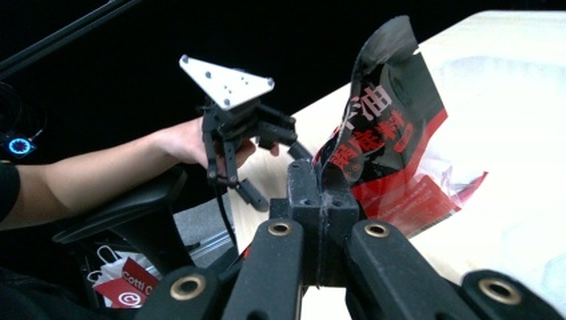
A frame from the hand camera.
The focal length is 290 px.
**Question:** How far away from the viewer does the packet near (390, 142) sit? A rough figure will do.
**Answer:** Approximately 12 centimeters.

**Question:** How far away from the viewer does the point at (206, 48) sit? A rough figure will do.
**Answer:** Approximately 104 centimeters.

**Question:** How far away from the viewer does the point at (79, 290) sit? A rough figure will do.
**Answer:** Approximately 107 centimeters.

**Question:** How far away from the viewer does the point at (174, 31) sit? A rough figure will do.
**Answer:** Approximately 99 centimeters.

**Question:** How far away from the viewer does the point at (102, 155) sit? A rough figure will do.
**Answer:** Approximately 43 centimeters.

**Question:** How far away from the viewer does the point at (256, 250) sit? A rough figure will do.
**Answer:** Approximately 7 centimeters.

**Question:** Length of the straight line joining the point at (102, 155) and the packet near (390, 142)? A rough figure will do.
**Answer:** Approximately 44 centimeters.

